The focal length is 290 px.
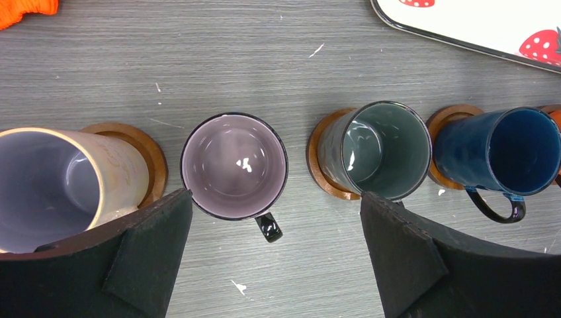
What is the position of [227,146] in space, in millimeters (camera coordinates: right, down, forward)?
(-59, -17, 318)

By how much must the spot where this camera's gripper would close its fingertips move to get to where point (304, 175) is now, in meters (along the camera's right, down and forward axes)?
(0.031, 0.000, 0.190)

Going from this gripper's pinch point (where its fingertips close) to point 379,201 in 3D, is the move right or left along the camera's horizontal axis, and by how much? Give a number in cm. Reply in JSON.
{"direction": "right", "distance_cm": 4.6}

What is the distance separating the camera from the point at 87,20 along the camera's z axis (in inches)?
11.77

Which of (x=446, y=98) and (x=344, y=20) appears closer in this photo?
(x=344, y=20)

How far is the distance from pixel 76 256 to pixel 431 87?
401mm

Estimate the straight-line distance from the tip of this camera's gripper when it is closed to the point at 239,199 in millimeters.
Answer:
175

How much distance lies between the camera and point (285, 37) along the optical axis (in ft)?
1.091

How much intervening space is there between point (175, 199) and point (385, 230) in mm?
90

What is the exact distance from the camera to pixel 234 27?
323mm

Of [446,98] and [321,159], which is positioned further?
[446,98]

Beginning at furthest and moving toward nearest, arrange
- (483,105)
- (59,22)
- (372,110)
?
(483,105) > (59,22) > (372,110)

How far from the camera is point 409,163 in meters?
0.287

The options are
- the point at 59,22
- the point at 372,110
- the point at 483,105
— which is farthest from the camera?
the point at 483,105

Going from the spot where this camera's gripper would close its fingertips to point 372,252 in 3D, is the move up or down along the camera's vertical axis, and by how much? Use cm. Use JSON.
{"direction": "down", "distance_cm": 2.4}

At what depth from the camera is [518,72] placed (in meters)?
0.384

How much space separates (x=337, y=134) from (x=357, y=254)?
171 mm

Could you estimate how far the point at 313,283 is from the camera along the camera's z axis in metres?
0.345

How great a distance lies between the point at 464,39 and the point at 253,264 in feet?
1.269

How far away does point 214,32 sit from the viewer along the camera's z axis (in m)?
0.320

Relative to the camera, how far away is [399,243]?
101 millimetres

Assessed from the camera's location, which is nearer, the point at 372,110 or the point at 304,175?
the point at 372,110

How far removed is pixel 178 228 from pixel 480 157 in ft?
0.965

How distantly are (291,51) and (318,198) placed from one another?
17.6 centimetres

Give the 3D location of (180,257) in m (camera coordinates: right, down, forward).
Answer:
(-0.047, 0.045, 0.133)

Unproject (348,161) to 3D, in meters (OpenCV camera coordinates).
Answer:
(0.082, 0.001, 0.341)

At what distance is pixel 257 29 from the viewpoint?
1.074ft
